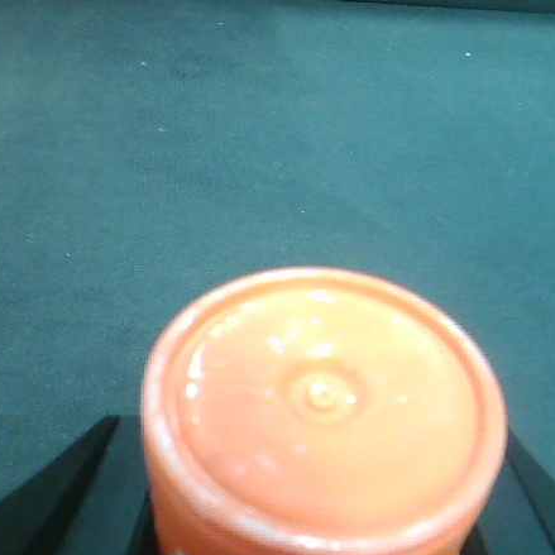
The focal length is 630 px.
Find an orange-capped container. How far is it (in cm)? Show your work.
Pixel: (324, 416)
Endpoints: (144, 437), (505, 437)
Size in the image = 505 − 144 = 361 px
True size ≈ 4.6 cm
Depth = focal length × true size / size in the image = 630 × 4.6 / 361 = 8.0 cm
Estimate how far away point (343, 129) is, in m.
0.668
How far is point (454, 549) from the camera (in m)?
0.076
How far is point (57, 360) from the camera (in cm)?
45.3
